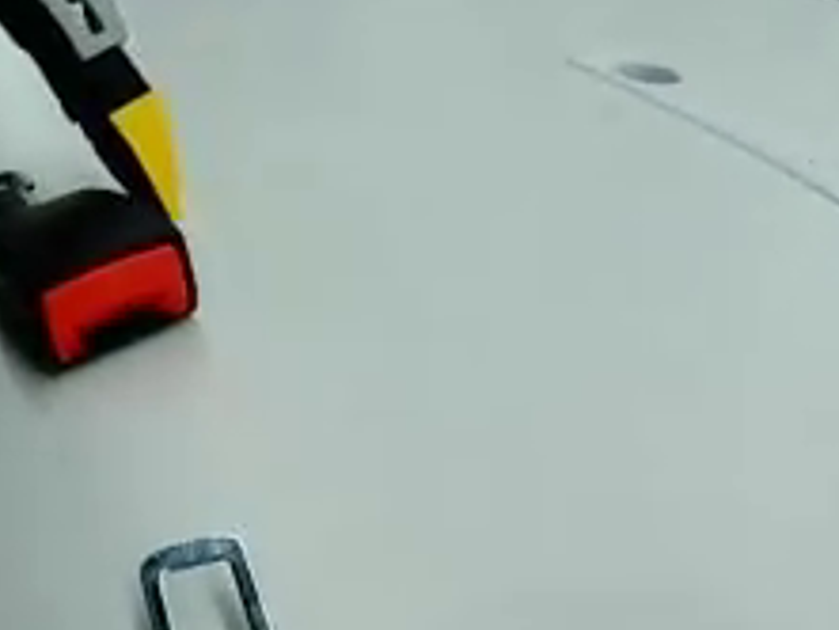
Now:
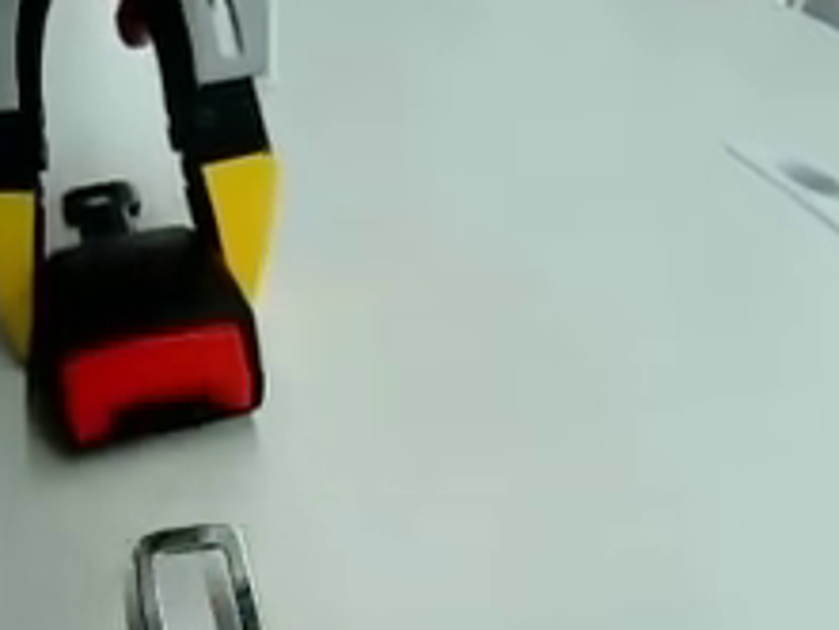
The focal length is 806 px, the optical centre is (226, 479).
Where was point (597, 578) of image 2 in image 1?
[471, 391]
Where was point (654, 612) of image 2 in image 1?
[524, 408]
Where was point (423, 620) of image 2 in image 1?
[328, 440]
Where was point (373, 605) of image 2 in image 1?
[286, 436]
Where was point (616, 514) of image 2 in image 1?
[482, 344]
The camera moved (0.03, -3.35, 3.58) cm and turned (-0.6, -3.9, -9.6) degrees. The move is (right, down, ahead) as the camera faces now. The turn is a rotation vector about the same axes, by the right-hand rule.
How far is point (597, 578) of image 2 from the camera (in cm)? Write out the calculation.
Same point in image 1: (471, 391)
Lens distortion: too large to triangulate
Estimated depth ≈ 15.6 cm
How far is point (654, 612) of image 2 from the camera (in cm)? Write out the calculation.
Same point in image 1: (524, 408)
Lens distortion: too large to triangulate
Estimated depth ≈ 14.8 cm
